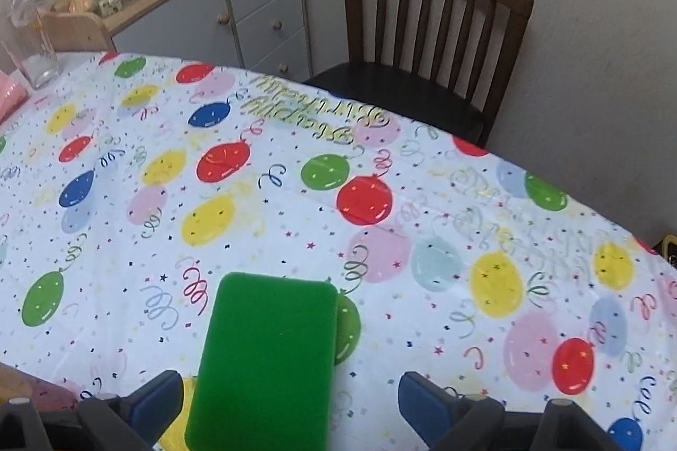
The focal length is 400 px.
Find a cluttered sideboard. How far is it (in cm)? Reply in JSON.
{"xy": [234, 9], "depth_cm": 67.5}
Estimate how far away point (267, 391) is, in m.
0.191
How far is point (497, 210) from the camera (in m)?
0.275
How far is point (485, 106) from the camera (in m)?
0.776
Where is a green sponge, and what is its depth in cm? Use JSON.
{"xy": [258, 415], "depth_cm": 18.4}
